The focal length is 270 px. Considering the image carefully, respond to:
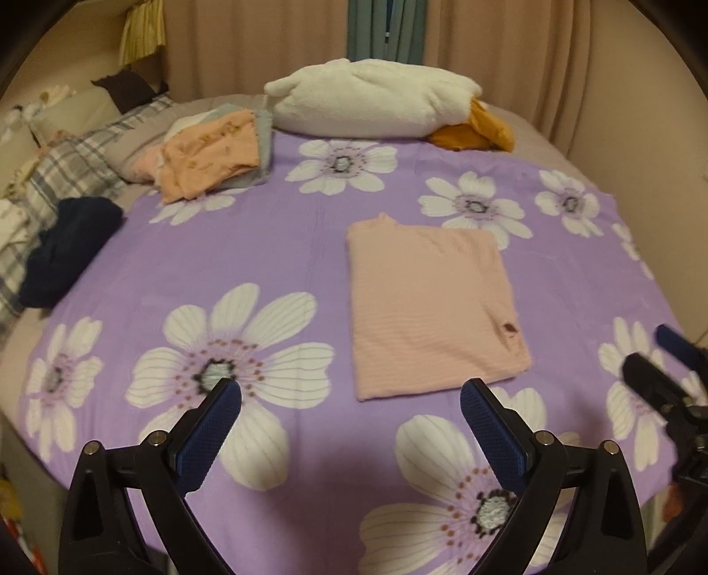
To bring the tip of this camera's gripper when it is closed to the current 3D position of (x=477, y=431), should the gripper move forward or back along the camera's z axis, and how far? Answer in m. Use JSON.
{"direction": "back", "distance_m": 0.040}

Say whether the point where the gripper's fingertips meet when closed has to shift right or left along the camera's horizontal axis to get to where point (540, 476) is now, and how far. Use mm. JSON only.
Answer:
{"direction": "right", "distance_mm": 49}

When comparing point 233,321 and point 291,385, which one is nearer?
point 291,385

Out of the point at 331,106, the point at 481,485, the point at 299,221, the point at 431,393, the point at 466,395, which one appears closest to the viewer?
the point at 466,395

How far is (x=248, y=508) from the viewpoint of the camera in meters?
0.167

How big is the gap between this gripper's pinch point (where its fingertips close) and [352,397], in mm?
121

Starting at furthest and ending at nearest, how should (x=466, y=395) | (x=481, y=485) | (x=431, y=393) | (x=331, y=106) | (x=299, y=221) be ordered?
(x=331, y=106) > (x=299, y=221) > (x=431, y=393) > (x=481, y=485) > (x=466, y=395)

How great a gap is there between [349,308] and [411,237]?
0.427ft

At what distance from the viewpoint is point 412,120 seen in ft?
1.554

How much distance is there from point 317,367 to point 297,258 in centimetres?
16.6

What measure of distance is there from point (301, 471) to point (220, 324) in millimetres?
186

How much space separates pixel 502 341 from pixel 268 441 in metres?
0.249

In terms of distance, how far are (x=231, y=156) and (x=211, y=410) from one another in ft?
1.856

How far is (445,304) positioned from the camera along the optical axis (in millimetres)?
282

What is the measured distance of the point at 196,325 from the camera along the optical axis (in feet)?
0.941

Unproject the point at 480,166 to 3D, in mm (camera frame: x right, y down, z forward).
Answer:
(285, -305, 507)

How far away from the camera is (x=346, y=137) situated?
54.4cm

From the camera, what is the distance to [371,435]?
21.6 cm

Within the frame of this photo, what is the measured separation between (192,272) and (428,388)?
344mm

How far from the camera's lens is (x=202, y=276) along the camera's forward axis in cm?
34.1

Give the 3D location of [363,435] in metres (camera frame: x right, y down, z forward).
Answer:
(0.010, 0.114, 0.216)

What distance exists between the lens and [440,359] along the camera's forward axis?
0.804ft

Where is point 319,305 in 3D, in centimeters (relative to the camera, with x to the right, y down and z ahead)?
(-3.8, 0.2, 31.0)

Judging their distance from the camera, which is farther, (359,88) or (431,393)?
(359,88)

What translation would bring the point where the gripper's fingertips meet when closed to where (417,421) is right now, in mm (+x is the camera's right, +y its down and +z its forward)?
(58, 71, 93)

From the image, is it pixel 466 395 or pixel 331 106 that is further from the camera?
pixel 331 106

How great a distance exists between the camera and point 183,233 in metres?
0.409
